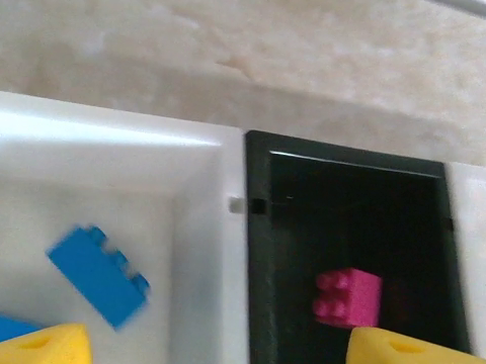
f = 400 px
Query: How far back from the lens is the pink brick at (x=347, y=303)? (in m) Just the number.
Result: 0.227
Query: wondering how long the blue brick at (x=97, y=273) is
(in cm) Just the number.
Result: 4.7
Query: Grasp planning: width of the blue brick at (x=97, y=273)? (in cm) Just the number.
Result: 2.5
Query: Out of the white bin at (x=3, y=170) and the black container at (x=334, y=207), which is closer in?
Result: white bin
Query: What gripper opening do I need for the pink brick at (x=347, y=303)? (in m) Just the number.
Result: 0.035
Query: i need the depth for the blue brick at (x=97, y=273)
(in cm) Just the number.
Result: 18.1
